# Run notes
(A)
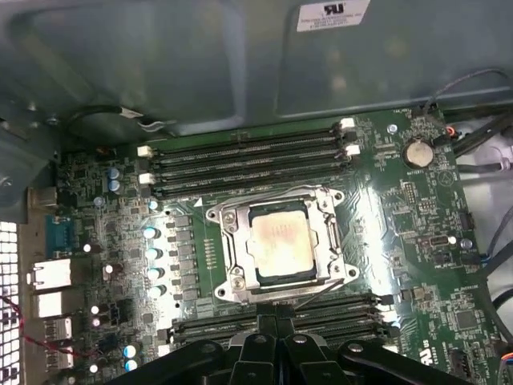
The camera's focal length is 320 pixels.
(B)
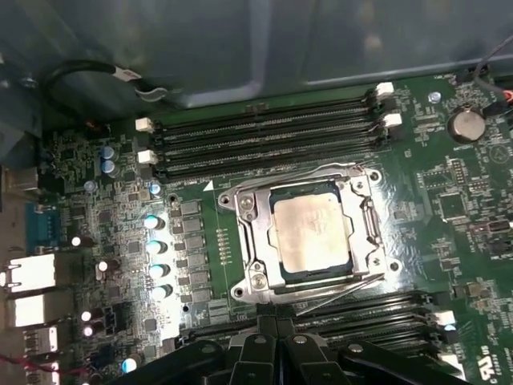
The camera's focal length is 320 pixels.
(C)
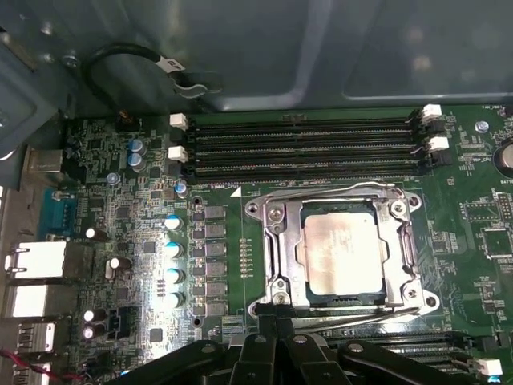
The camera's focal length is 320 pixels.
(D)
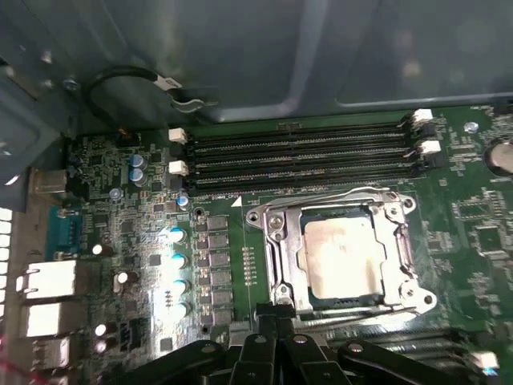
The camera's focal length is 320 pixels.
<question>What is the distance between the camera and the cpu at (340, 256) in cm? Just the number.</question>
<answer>17.9</answer>
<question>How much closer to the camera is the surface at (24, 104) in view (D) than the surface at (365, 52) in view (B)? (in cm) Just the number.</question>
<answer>5.2</answer>
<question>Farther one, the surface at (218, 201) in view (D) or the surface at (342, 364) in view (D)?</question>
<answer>surface at (218, 201) in view (D)</answer>
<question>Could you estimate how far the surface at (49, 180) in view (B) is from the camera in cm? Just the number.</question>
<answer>18.7</answer>
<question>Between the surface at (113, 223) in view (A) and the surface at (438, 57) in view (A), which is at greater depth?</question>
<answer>surface at (113, 223) in view (A)</answer>
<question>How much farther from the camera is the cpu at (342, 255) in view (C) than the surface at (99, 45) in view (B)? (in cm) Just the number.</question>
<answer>2.6</answer>
